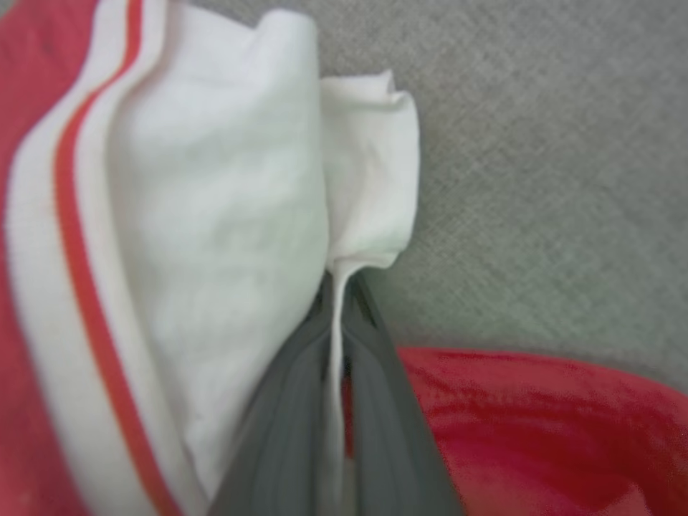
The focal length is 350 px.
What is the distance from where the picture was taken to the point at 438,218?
0.091m

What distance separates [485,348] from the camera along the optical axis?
0.093 meters

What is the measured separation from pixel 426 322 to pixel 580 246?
0.042 metres

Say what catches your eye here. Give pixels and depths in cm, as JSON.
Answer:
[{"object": "cushion", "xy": [593, 179], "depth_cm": 8.6}]

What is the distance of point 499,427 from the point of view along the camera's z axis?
9.3 centimetres

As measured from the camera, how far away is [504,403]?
9.1 centimetres

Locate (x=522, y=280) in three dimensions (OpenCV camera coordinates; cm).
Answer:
(4.5, 0.6, 9.0)

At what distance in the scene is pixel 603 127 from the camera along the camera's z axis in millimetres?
85

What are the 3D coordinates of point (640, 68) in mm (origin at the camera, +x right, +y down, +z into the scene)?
(72, -46, 83)

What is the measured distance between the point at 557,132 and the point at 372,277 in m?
0.058

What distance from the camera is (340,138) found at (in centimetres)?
8.9

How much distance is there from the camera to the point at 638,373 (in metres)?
0.090

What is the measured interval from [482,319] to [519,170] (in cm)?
3.9

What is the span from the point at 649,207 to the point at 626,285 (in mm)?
20

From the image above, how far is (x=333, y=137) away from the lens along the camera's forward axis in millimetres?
89
